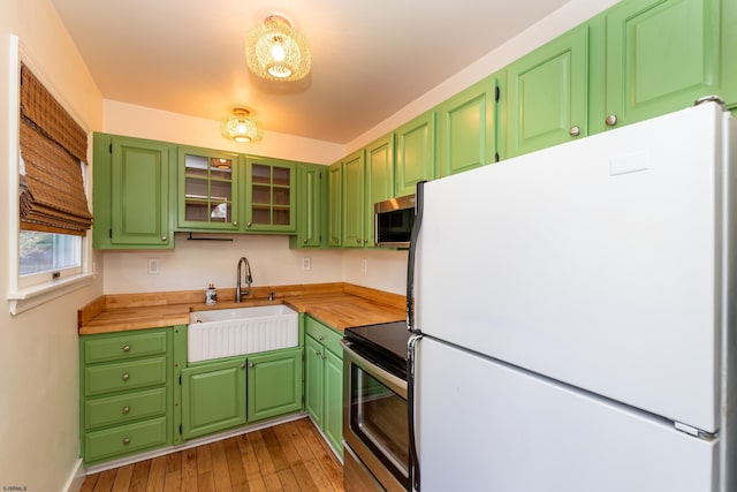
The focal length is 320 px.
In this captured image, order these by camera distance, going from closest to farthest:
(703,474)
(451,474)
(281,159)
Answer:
(703,474)
(451,474)
(281,159)

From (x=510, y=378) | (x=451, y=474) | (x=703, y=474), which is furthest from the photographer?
(x=451, y=474)

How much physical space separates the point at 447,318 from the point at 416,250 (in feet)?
0.80

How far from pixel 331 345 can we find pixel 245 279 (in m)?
1.21

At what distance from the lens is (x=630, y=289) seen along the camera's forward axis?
0.56 metres

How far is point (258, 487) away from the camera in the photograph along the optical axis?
1771mm

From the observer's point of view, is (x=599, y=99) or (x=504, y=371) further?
(x=599, y=99)

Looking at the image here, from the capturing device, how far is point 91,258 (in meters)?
2.04

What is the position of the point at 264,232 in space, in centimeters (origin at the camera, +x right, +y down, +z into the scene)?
(-87, -12, 266)

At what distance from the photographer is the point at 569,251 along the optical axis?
25.4 inches

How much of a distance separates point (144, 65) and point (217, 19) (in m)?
0.73

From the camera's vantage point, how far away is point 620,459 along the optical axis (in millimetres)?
574

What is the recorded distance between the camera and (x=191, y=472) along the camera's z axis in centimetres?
188

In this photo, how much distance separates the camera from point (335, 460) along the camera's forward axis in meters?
2.00

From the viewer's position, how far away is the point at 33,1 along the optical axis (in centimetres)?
127

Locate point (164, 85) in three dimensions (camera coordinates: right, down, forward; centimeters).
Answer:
(-137, -107, 213)

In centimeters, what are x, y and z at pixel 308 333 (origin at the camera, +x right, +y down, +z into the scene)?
(-45, 66, 239)

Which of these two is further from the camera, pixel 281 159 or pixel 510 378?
pixel 281 159

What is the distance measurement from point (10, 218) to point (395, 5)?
1.70 m

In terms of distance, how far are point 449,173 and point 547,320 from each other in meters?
1.04

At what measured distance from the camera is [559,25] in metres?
1.46

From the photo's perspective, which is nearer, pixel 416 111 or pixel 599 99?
pixel 599 99

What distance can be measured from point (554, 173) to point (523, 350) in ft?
1.31
